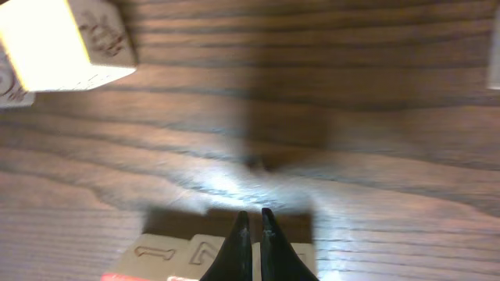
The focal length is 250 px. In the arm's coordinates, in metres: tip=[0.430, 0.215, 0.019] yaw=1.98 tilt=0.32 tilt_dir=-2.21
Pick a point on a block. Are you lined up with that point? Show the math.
Block: pixel (68, 47)
Going straight down, the gripper lands at: (256, 205)
Error right in the image ~ -0.061 m
Error up in the image ~ 0.067 m
Image right, in the arm's axes = (cos(yaw), sin(yaw)) = (cos(1.98), sin(1.98)) = (-0.398, 0.917)
Image up, in the arm's axes = (-sin(yaw), cos(yaw)) = (-0.917, -0.398)
Move = error right * image right + error up * image up = -0.061 * (-0.398, 0.917) + 0.067 * (-0.917, -0.398) = (-0.037, -0.083) m
New position = tip + move = (0.430, 0.215) + (-0.037, -0.083) = (0.393, 0.132) m
Length of the move = sqrt((-0.037)**2 + (-0.083)**2) = 0.091 m
Lined up (within 0.02 m)? 0.091 >= 0.02, so no
